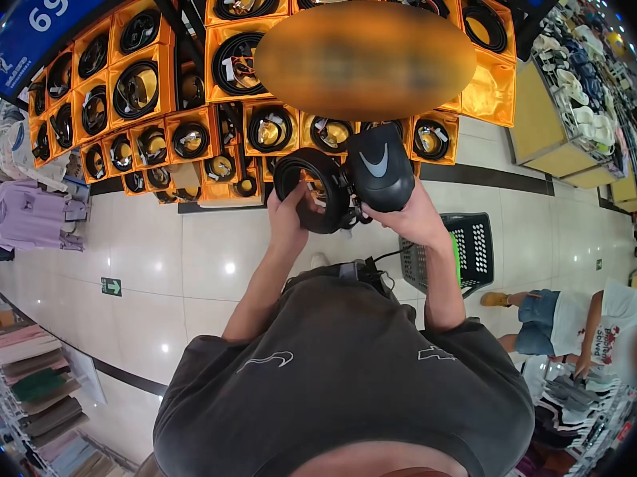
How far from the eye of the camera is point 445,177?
160.9 centimetres

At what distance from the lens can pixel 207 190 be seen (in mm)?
1194

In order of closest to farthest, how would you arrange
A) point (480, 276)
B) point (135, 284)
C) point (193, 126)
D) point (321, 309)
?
point (321, 309) < point (193, 126) < point (480, 276) < point (135, 284)

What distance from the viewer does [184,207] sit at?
5.053ft

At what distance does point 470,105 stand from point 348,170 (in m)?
0.365

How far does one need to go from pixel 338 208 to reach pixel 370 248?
139.3 cm

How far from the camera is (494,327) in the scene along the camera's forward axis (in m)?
1.590

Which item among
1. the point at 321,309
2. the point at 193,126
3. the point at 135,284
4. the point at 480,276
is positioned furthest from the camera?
the point at 135,284

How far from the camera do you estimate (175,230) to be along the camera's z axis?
1.556 m

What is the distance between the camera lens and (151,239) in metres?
1.528

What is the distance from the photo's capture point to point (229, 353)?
0.987ft

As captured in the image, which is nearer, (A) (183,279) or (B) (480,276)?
(B) (480,276)

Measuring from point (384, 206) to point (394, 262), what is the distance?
4.548ft

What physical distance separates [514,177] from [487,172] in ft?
1.406

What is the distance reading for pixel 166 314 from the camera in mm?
1501

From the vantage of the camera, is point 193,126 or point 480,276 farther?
point 480,276

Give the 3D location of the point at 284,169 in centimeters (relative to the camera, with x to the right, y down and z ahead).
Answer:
(-4.8, -9.9, 34.0)

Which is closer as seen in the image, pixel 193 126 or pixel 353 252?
pixel 193 126

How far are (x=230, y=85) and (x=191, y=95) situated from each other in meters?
0.324

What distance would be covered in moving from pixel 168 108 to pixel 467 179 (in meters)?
1.954

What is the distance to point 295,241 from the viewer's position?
14.32 inches

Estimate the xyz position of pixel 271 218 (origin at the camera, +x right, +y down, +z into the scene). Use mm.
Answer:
(-70, -30, 362)

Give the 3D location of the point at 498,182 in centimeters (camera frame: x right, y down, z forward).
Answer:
(155.1, -47.0, 165.4)
